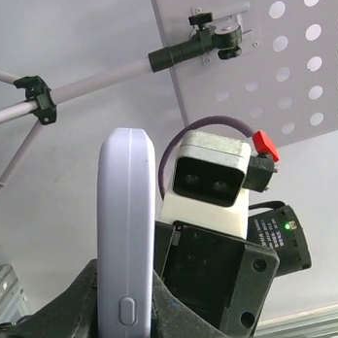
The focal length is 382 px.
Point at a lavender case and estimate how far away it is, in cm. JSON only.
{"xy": [125, 231], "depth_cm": 7.7}
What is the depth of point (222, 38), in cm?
45.5
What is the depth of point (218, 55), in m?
0.515
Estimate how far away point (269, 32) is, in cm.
49.8
